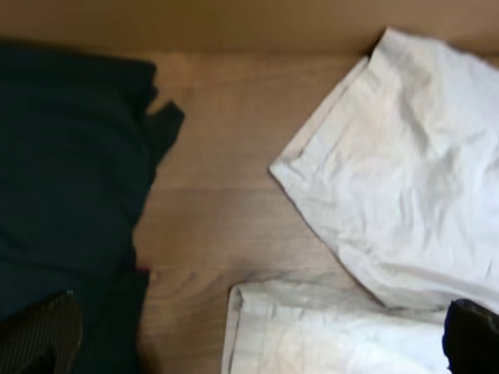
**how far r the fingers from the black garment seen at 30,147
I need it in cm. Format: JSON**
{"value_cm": 38.3}

